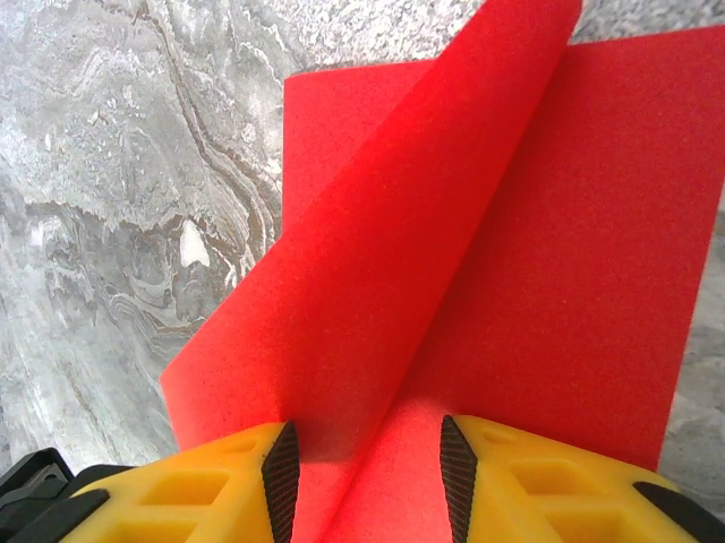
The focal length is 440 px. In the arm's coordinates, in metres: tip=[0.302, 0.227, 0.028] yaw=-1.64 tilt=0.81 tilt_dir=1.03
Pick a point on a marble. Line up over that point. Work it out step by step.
Marble: pixel (142, 104)
Spot straight below the gripper: (369, 439)
Error right in the image ≈ -0.127 m
Error up in the image ≈ 0.095 m
Image right, in the arm's axes = (cos(yaw), sin(yaw)) = (cos(-1.64), sin(-1.64)) = (-0.069, -0.998)
Image up, in the arm's axes = (-sin(yaw), cos(yaw)) = (0.998, -0.069)
Move = error right × image right + error up × image up = -0.127 × (-0.069, -0.998) + 0.095 × (0.998, -0.069) = (0.104, 0.120) m
Goal = tip + move = (0.302, 0.227) + (0.104, 0.120) = (0.406, 0.347) m
Distance to move = √(0.104² + 0.120²) = 0.159 m
Already lined up (within 0.02 m)? 0.159 ≥ 0.02, so no
